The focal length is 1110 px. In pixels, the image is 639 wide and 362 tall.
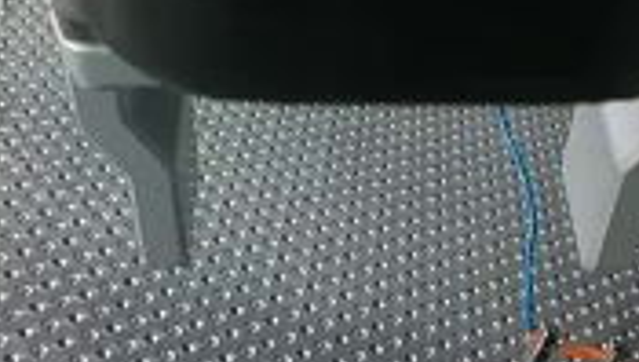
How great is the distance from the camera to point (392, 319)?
0.64 metres

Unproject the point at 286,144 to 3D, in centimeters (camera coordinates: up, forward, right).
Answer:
(2.5, 76.8, -2.3)

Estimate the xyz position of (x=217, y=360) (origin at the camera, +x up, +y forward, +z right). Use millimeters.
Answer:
(-92, 568, -53)

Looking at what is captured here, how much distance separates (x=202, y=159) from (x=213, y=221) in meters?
0.07

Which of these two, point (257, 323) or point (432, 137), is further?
point (432, 137)

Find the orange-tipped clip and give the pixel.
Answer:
(571,352)

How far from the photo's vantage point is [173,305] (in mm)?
596

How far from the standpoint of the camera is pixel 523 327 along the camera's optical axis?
667 mm

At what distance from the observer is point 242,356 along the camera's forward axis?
0.57 m

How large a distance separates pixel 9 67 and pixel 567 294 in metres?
0.40

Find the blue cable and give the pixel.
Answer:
(531,213)

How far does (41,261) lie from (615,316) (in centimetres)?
35.5

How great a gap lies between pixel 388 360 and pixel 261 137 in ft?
0.72

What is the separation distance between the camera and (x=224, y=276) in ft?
2.06

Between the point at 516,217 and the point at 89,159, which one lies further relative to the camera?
the point at 516,217

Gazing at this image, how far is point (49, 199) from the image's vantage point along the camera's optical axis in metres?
0.64

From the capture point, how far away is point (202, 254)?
0.64m

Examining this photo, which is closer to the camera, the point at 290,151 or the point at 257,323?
the point at 257,323

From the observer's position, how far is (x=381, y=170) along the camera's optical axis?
77.5cm
